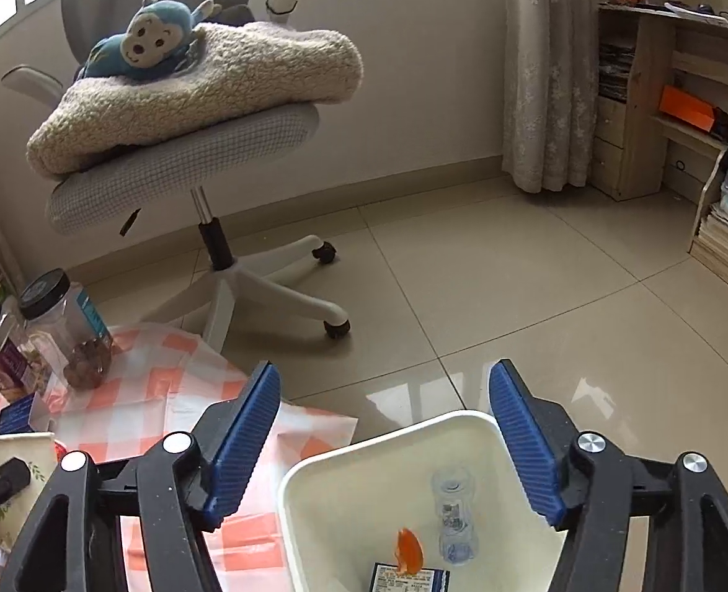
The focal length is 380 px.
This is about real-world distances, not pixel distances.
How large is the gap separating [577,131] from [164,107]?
1197 millimetres

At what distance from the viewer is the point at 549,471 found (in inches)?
2.71

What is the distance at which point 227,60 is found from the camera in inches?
16.90

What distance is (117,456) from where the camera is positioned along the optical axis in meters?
0.357

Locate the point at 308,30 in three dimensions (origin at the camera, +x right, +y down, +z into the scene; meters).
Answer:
(-0.186, -0.818, 0.971)

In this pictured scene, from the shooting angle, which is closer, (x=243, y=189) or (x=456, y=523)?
(x=456, y=523)

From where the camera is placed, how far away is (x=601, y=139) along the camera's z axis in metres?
1.085

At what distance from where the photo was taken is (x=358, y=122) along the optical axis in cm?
119.2

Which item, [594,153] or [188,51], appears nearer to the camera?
[188,51]

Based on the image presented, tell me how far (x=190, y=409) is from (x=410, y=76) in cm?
118.3

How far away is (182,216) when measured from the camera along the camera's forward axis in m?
1.234

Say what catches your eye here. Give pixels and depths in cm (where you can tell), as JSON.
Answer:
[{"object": "trash bin", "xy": [325, 478], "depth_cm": 34.3}, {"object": "blue-and-white wrapper", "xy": [409, 584], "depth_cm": 41.0}, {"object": "clear bottle", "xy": [452, 515]}, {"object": "grey swivel chair", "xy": [183, 177], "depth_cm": 46.0}, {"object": "orange peel", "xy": [409, 550]}]

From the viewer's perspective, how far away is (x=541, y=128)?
102.5cm

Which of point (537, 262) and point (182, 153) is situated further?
point (537, 262)

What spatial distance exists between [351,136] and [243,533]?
119.7 cm

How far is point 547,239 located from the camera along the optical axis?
1022 mm

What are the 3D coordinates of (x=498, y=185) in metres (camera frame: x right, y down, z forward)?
(0.501, -0.410, 1.328)

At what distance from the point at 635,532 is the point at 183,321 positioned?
1047mm
